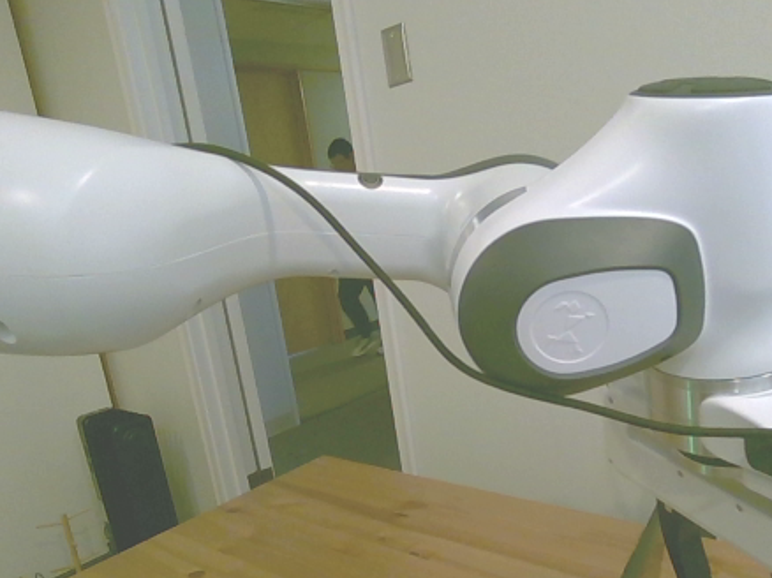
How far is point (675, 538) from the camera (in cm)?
45.3
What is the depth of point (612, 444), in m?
0.466
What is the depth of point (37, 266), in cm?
27.2
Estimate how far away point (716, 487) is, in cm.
38.2
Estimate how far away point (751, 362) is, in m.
0.317
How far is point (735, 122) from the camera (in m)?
0.277
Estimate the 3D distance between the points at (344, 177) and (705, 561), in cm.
34.2
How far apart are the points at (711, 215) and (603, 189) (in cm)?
4.6
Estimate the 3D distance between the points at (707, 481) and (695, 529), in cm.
7.6
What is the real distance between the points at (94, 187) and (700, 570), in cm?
42.3
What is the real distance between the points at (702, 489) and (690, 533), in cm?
6.7
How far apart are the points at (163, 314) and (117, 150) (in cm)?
7.4
